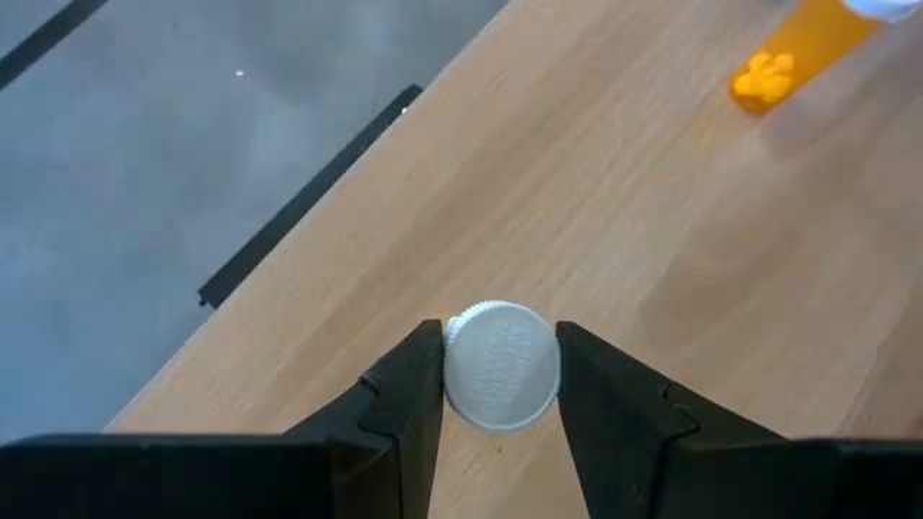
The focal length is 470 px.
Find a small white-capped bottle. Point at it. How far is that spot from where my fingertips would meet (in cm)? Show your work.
Where the fingertips would meet: at (507, 345), depth ≈ 11.0 cm
Small white-capped bottle: at (501, 365), depth ≈ 9.1 cm
Ahead = object depth - fingertip depth = 9.1 - 11.0 = -1.9 cm
Right of the fingertips ≈ -0.3 cm
Down from the fingertips ≈ 0.1 cm
Distance = √(ahead² + right² + down²) = √((-1.9)² + (-0.3)² + 0.1²) = 1.9 cm
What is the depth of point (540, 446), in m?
0.158
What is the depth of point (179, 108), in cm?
90.1
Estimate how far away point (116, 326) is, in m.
0.806
